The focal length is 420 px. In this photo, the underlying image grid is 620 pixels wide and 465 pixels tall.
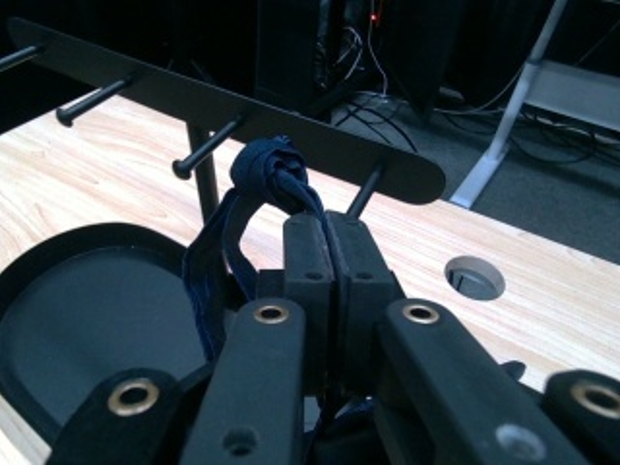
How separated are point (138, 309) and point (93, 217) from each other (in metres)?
0.13

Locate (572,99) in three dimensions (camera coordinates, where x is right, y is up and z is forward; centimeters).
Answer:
(82.8, 42.0, 137.1)

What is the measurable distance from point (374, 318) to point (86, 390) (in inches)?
10.61

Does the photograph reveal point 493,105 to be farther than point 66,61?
Yes

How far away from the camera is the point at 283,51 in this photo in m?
1.46

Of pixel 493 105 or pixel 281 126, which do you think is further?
pixel 493 105

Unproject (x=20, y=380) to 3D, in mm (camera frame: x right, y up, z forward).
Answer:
(-200, -103, 278)

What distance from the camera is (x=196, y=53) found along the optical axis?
1.44m

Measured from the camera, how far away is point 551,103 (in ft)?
4.62

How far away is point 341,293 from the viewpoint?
0.272ft

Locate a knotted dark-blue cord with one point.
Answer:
[268,175]

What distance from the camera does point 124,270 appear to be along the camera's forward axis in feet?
1.15

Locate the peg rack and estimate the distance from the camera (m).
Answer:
(196, 92), 0.187 m

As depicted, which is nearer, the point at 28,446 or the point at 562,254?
the point at 28,446

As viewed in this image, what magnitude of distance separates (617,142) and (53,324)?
6.591 feet

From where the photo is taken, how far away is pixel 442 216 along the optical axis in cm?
42.2

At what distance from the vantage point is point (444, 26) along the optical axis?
4.489 feet

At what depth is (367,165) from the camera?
0.17m

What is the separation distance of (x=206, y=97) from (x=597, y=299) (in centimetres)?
34.9
